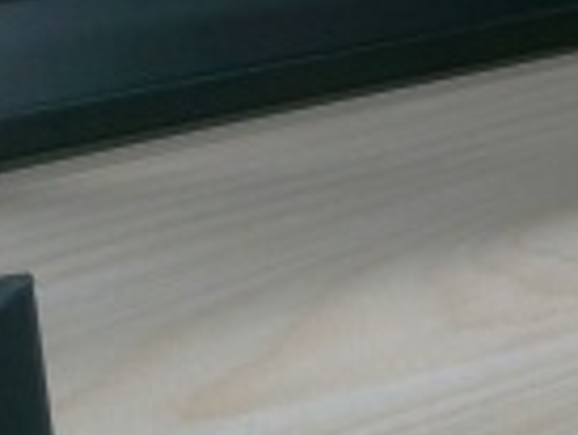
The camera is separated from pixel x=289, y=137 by 0.216 m.
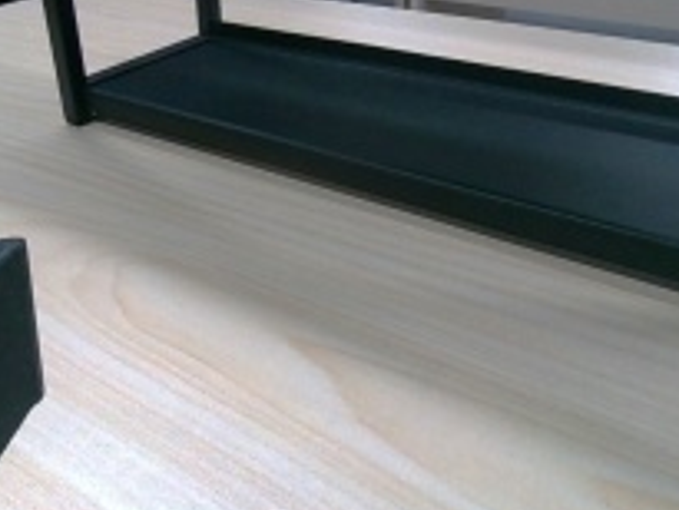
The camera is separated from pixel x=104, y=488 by 0.130 m.
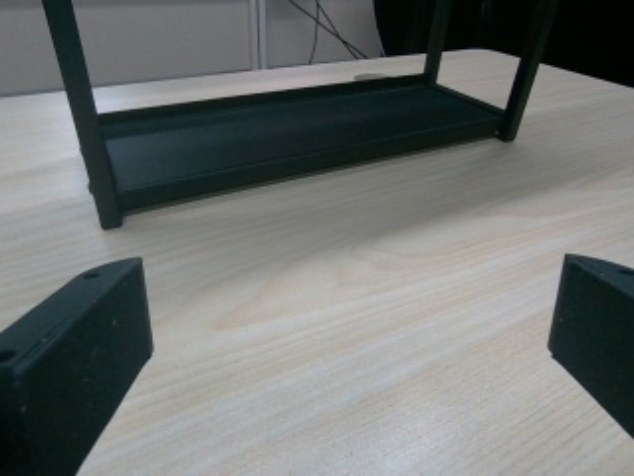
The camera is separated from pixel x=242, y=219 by 0.200 m.
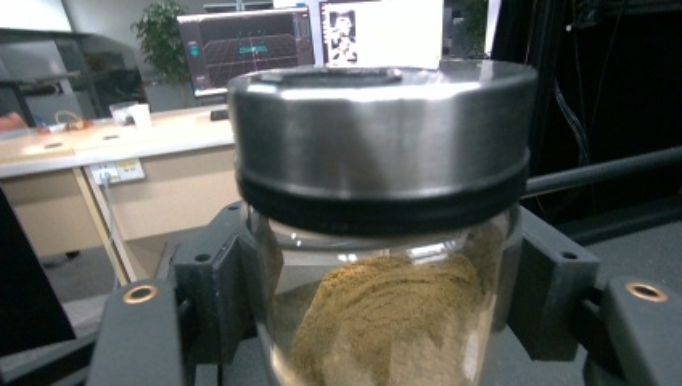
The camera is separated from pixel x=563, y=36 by 1.003 m.
